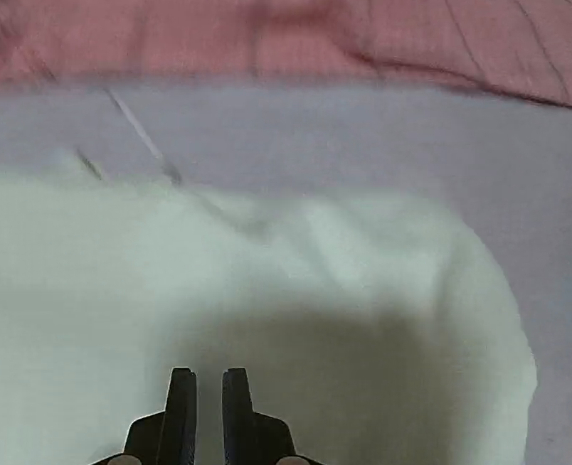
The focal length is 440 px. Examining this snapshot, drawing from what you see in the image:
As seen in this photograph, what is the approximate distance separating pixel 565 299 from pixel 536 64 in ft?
0.98

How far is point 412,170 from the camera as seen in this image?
0.968 ft

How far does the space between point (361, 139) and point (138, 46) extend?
0.769ft

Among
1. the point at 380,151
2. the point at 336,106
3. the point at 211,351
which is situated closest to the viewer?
the point at 211,351

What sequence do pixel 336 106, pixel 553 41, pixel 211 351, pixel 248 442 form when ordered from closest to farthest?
pixel 248 442 → pixel 211 351 → pixel 336 106 → pixel 553 41

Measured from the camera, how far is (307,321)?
176mm

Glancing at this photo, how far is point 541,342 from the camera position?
20.0 cm

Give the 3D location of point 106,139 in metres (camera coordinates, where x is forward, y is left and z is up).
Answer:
(0.317, 0.137, 0.075)

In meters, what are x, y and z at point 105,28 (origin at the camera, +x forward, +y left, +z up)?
(0.385, 0.174, 0.213)

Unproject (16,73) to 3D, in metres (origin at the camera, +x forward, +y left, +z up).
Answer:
(0.411, 0.300, 0.192)

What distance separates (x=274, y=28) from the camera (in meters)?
0.38

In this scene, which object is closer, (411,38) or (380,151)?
(380,151)

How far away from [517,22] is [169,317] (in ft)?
1.55

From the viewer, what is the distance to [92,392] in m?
0.15

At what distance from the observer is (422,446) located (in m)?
0.15

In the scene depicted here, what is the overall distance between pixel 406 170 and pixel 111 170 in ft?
0.68

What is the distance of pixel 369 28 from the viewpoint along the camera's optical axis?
382mm

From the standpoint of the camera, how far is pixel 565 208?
0.936 feet

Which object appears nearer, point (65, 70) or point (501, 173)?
point (501, 173)

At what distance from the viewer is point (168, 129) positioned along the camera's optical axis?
0.32 meters

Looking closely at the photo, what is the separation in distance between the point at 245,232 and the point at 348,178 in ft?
0.37

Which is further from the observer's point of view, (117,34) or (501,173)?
(117,34)

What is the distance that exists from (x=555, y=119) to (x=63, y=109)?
1.591 ft
